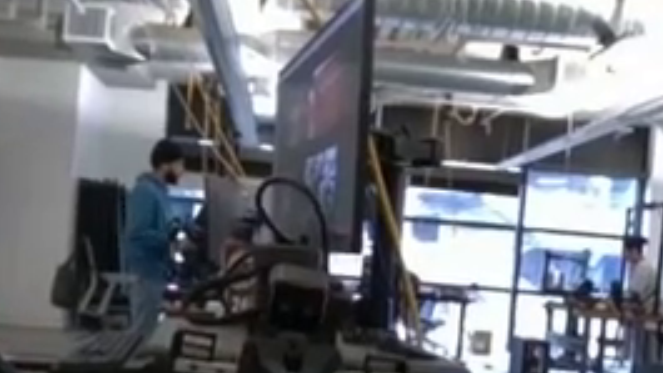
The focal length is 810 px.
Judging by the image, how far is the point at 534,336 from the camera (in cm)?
515.9

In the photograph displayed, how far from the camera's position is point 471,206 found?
5271 millimetres

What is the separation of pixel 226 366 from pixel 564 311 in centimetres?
490.4

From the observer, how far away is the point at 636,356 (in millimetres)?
4691

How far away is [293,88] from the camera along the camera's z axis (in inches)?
55.94

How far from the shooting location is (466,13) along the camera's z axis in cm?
438.3

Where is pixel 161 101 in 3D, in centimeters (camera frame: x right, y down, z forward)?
(-112.4, -54.8, 536.6)

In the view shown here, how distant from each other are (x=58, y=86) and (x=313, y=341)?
4.994 metres

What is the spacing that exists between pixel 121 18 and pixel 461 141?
2.294m

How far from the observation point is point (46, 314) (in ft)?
16.325

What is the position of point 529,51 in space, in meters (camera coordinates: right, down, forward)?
(1.251, -0.846, 5.320)

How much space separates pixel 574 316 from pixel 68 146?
3.376 m

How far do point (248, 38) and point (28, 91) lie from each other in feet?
4.998

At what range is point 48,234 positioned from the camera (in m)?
5.065

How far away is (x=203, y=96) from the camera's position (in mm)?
5246

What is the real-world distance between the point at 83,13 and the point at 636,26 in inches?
124.80

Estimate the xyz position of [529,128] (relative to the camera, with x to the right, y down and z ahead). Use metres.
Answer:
(1.293, -0.364, 5.451)

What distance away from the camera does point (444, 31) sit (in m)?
4.543
